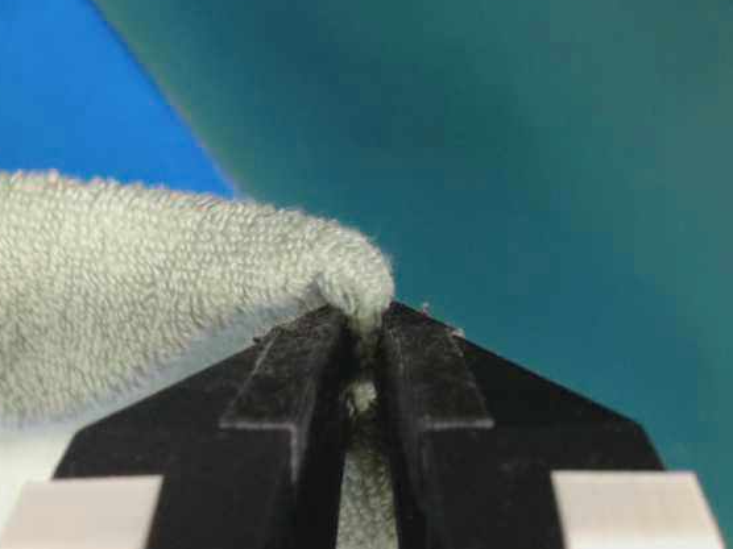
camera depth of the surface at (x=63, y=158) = 20.3 inches
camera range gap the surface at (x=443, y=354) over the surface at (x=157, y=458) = 1.4 inches
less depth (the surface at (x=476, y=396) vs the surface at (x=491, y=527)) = the surface at (x=491, y=527)
